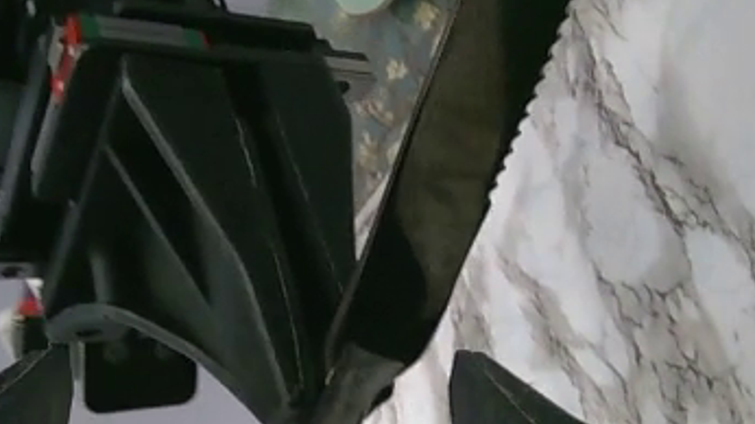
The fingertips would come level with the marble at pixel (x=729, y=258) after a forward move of 126mm.
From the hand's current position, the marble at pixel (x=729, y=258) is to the right.
